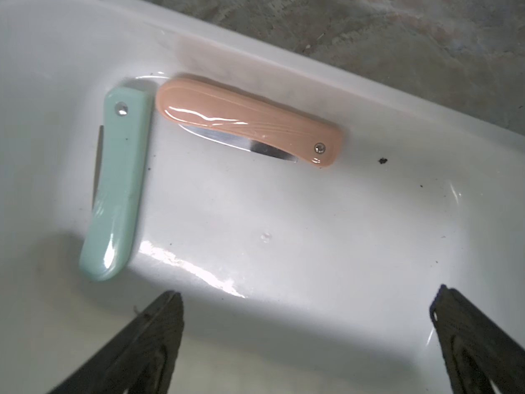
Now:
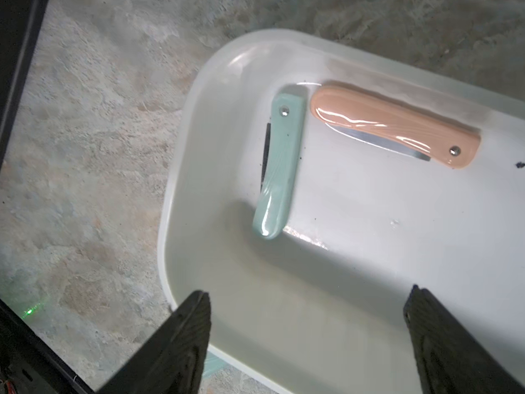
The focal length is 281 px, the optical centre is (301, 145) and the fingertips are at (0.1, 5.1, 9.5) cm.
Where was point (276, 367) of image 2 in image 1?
out of view
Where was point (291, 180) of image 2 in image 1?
[136, 197]
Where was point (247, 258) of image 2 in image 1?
[77, 311]
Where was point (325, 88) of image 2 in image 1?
[175, 81]
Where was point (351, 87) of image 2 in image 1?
[206, 81]
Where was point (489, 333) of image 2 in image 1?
[371, 345]
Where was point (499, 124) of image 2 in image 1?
[362, 119]
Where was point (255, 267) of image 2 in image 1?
[89, 321]
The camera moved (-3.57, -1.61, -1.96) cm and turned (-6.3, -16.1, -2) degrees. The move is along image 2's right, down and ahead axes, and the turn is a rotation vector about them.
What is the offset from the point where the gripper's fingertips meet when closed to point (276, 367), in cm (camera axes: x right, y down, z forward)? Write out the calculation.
Same point in image 1: out of view, so can't triangulate
Estimated depth ≈ 16.0 cm
Right of the camera ≈ -1.5 cm
Down from the camera ≈ 11.8 cm
Offset = (right, down, depth) - fingertips = (-1.5, 11.8, 16.0) - (0.1, 5.1, 9.5) = (-1.6, 6.7, 6.5) cm
Is that point where the fingertips would close? no
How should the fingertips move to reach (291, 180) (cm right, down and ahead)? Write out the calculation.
Same point in image 1: (136, 197)
Lens distortion: small
Without the rotation = (136, 197) rotated by (6.3, 16.1, 2) degrees = (230, 158)
Shift in x = 230 - 291 = -61 px
Pixels from centre = 230 - 301 = -71 px
Depth = (focal length × move right - pixels from centre × move ahead) / shift = (281 × (-3.57) - (-71) × (-1.96)) / (-61) = (-1003.17 - 139.16) / (-61) = -1142.33 / (-61) = 18.7 cm
Right of the camera = (x - centre x) × depth / focal length = (291 - 301) × 18.7 / 281 = -0.7 cm
Down from the camera = (y - centre y) × depth / focal length = (180 - 145) × 18.7 / 281 = 2.3 cm
Offset = (right, down, depth) - fingertips = (-0.7, 2.3, 18.7) - (0.1, 5.1, 9.5) = (-0.8, -2.8, 9.2) cm
Is that point where the fingertips would close? no
